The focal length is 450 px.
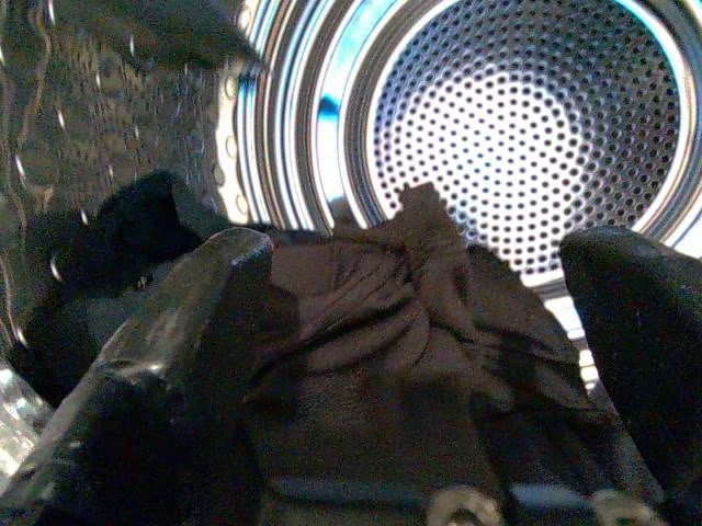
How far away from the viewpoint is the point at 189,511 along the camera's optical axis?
66 millimetres

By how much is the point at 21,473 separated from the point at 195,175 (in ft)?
1.45

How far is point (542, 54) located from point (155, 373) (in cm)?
52.3

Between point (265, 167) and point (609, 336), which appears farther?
point (265, 167)

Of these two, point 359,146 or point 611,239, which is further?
point 359,146

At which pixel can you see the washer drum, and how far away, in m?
(516,133), 0.488 m

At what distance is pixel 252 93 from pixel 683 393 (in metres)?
0.49

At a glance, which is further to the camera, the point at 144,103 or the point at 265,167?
the point at 265,167

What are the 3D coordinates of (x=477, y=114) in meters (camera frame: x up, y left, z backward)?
(0.160, -0.140, -0.493)

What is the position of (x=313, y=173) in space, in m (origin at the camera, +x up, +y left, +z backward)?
(0.099, 0.045, -0.522)

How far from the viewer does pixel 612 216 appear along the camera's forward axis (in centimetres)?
47.8

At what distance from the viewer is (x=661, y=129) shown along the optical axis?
0.46 m

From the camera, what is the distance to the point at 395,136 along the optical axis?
51.4 centimetres

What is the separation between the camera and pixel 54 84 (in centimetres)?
25.7

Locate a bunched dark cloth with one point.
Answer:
(417,329)

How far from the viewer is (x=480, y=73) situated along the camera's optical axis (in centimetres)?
48.3

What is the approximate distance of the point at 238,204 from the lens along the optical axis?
1.675ft

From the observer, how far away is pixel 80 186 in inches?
10.65

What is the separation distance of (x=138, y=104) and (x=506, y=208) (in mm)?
380
